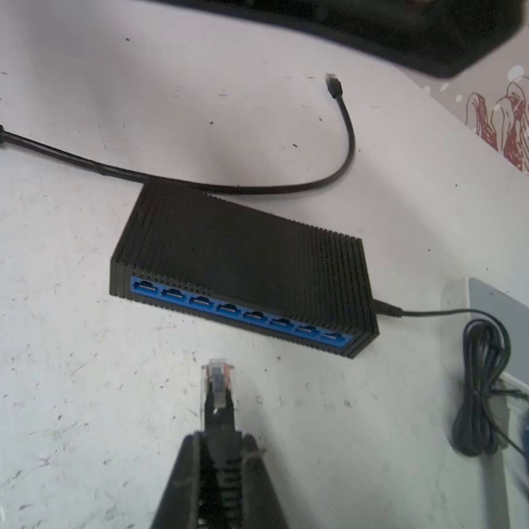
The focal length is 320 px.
- With the gripper opened to 0.087 metres, will the switch seen at [244, 262] fit between the fingers? Format: JSON
- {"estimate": true}
- The plug seen at [218, 377] or the switch seen at [244, 262]: which one is farther away from the camera? Format: JSON
- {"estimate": "switch"}
- Report the longest visible dimension of the switch seen at [244, 262]. I need it in m. Format: JSON
- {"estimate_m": 0.138}
